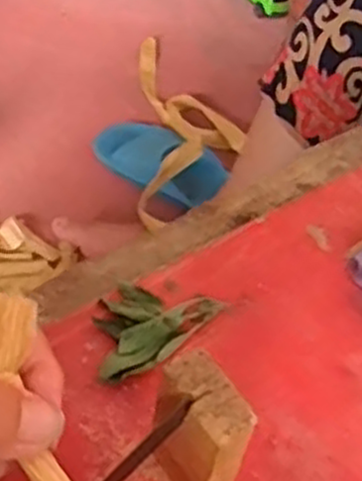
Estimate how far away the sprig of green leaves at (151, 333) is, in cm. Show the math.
Edges: (100, 380), (215, 300)
Physical size: about 6.4 cm
Size in the image = sqrt((215 - 100)^2 + (380 - 300)^2) = 140 px
Focal length: about 780 px
Distance = focal length * physical size / size in the image = 780 * 6.4 / 140 = 35.7 cm
